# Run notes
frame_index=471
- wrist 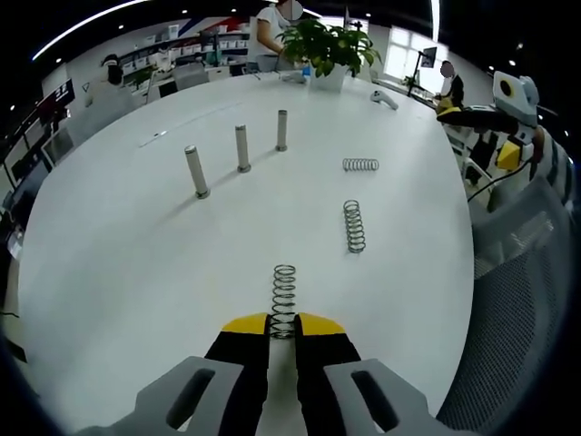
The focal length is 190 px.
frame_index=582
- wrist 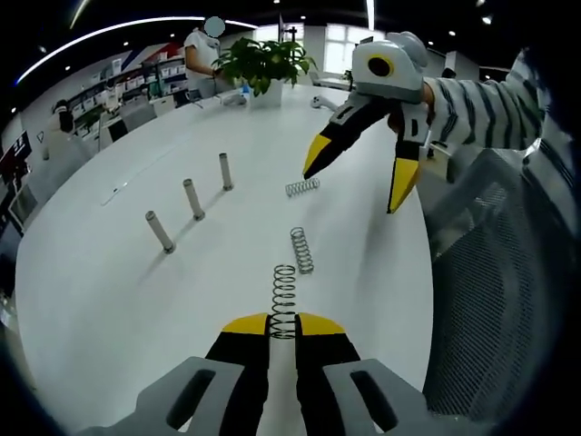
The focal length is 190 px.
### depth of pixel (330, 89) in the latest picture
Estimated at 139.3 cm.

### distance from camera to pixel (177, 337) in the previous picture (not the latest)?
10.4 cm, roughly.

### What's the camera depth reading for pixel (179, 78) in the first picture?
I'd estimate 140.3 cm.

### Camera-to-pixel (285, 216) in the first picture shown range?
The camera is 18.0 cm from pixel (285, 216) in the first picture shown.

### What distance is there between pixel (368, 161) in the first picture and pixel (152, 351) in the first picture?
Straight line: 31.5 cm.

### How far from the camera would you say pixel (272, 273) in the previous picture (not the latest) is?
14.3 cm or so.

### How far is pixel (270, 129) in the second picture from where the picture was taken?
47.6 cm or so.

